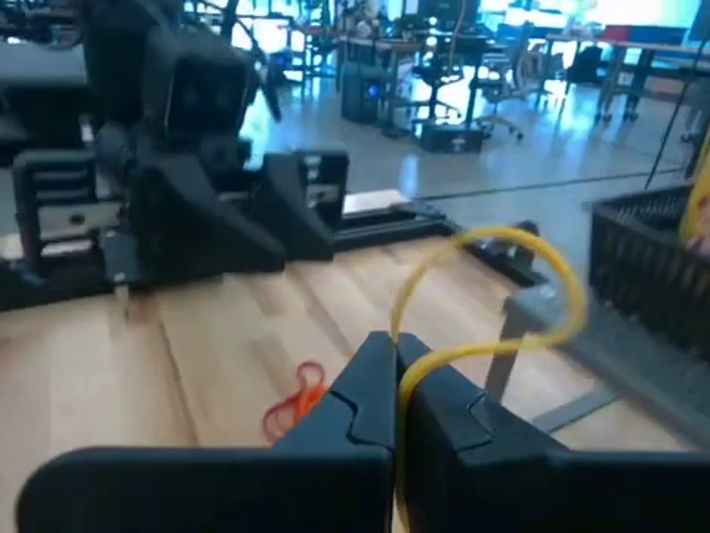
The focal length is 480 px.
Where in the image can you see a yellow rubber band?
(490, 296)

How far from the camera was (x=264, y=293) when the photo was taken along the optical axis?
0.511m

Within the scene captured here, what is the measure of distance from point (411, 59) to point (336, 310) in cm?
466.6

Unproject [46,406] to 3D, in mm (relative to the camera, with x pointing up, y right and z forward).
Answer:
(-104, -230, 353)

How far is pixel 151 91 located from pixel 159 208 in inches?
3.24

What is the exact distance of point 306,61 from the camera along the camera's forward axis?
518.5cm

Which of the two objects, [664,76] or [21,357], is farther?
[664,76]

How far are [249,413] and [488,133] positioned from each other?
15.579 ft

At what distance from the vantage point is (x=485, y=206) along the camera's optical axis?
3227 mm

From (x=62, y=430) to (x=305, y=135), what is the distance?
431.8 centimetres

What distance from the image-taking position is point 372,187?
3.391 meters

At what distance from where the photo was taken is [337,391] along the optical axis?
7.4 cm

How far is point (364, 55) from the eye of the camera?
4.837m

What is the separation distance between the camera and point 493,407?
69 millimetres

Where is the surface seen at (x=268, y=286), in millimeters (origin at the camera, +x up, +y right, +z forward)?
(-22, -95, 527)

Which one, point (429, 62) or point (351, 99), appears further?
point (351, 99)

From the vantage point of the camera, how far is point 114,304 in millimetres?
474

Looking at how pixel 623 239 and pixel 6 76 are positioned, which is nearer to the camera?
pixel 623 239
